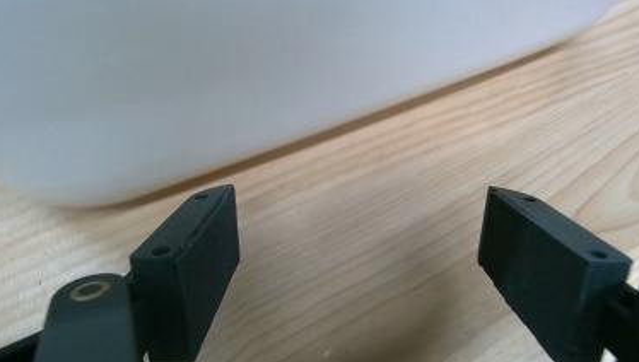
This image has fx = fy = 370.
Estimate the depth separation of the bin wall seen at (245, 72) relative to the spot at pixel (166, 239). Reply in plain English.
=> The depth of the bin wall seen at (245, 72) exceeds that of the spot at pixel (166, 239) by 28 mm.
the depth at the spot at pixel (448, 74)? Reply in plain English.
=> The picture puts the spot at pixel (448, 74) at a depth of 133 mm.
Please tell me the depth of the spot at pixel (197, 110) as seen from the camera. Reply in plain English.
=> From the lens, the spot at pixel (197, 110) is about 100 mm away.
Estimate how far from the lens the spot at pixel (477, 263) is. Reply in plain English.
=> Measured from the camera, the spot at pixel (477, 263) is 115 mm away.
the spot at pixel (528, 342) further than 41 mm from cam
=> Yes.
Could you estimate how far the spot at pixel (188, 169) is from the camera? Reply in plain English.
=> The camera sees the spot at pixel (188, 169) at a depth of 116 mm.
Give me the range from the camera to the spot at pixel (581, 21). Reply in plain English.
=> The camera sees the spot at pixel (581, 21) at a depth of 147 mm.
